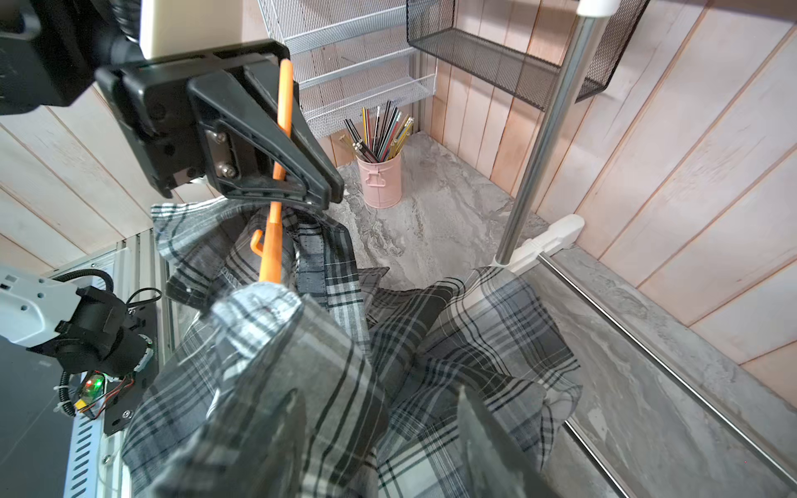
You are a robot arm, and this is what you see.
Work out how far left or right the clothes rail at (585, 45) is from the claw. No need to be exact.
right: 17 cm
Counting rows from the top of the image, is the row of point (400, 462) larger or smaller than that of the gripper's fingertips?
larger
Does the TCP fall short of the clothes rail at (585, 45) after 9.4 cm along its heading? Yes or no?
yes
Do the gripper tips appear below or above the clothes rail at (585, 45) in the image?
below
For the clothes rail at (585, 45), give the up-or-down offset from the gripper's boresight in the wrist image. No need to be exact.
up: 12 cm
